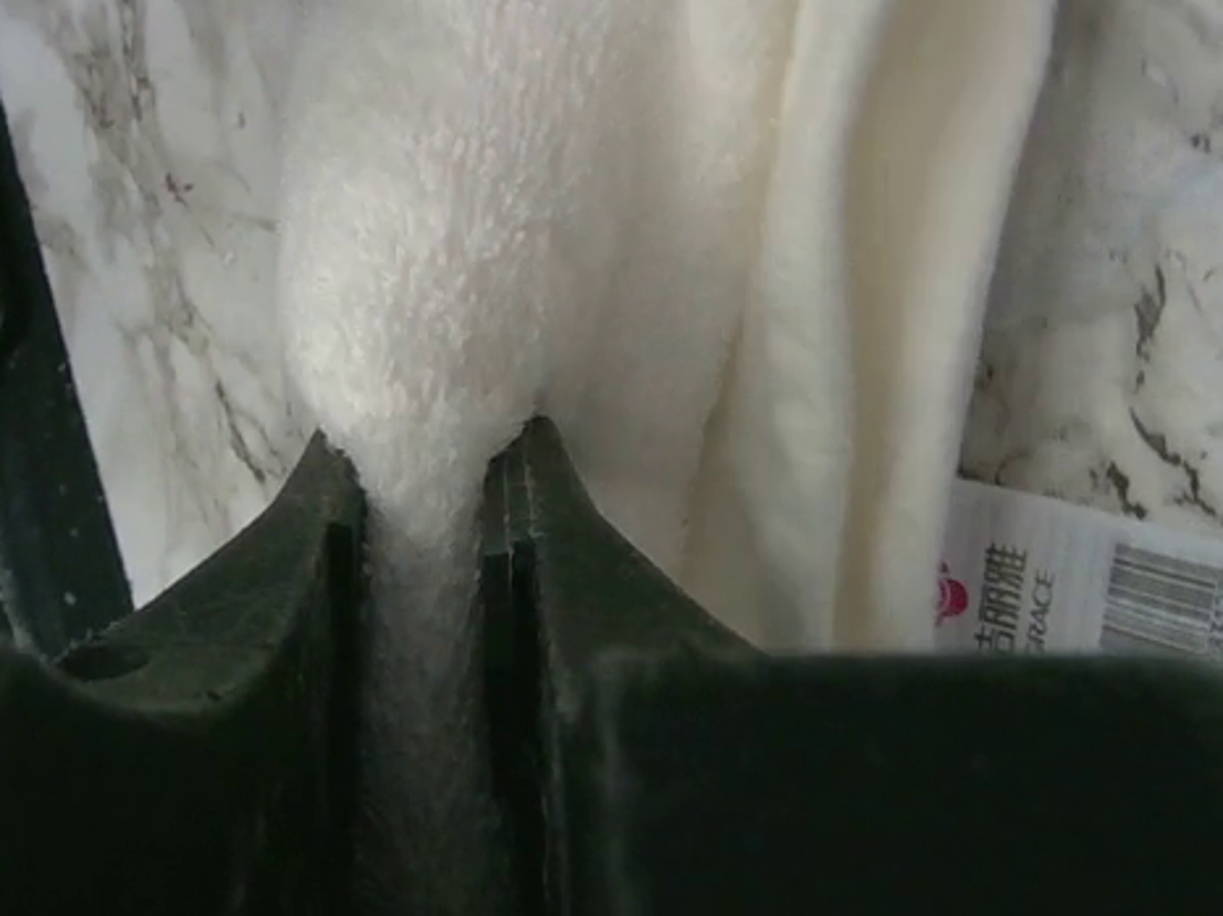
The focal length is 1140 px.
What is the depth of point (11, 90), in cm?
37.6
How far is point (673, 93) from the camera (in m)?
0.131
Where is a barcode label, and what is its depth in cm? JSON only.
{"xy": [1174, 599], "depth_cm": 12.8}
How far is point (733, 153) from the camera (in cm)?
13.0
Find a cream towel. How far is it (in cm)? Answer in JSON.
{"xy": [673, 35], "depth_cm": 13.1}
